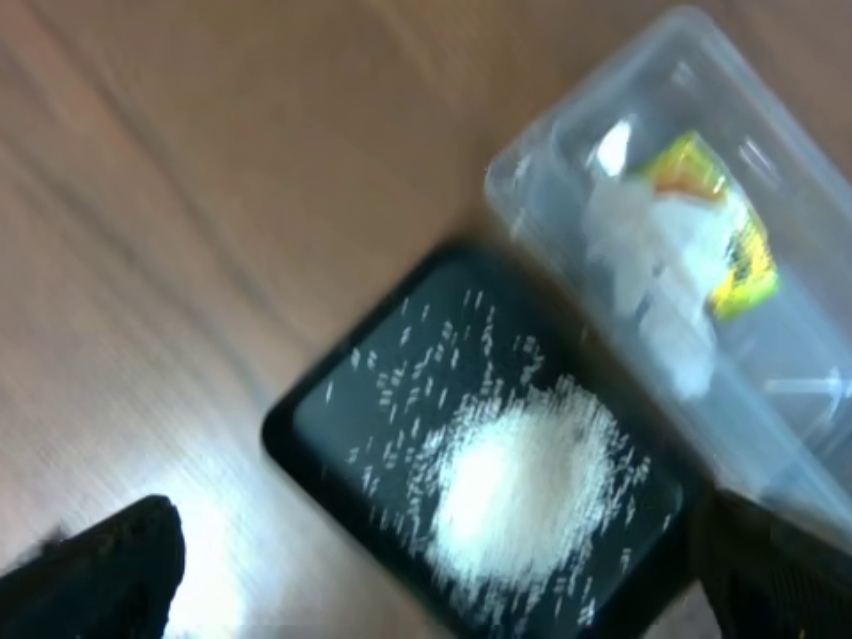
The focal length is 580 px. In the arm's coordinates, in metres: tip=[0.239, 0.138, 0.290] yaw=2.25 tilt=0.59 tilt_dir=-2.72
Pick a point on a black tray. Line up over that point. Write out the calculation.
Black tray: at (341, 400)
Where the gripper would land: (356, 418)
Offset right in the image ~ -0.011 m
Offset up in the image ~ 0.012 m
Image right, in the arm's axes = (cos(yaw), sin(yaw)) = (cos(2.25), sin(2.25)) = (-0.628, 0.778)
Image up, in the arm's axes = (-sin(yaw), cos(yaw)) = (-0.778, -0.628)
Move = offset right * image right + offset up * image up = -0.011 * (-0.628, 0.778) + 0.012 * (-0.778, -0.628) = (-0.002, -0.016) m
Goal = tip + move = (0.239, 0.138) + (-0.002, -0.016) = (0.237, 0.122) m
Length of the move = sqrt((-0.002)**2 + (-0.016)**2) = 0.016 m
Lined up before the move (within 0.02 m)? 0.016 < 0.02, so yes
